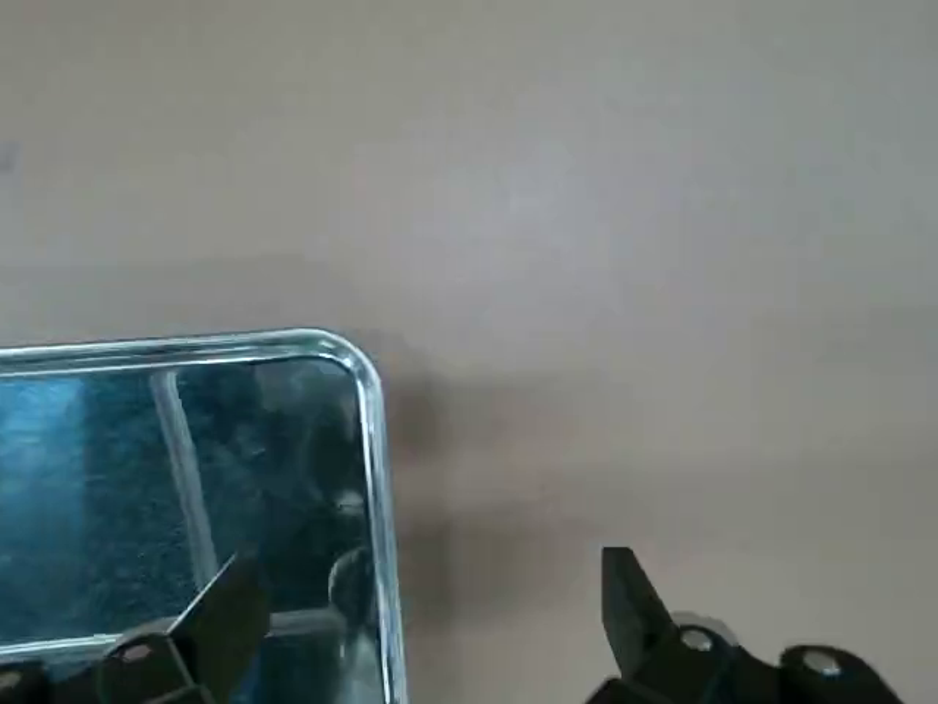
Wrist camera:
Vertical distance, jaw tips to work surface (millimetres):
79
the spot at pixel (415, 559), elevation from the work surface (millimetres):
0
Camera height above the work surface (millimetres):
231
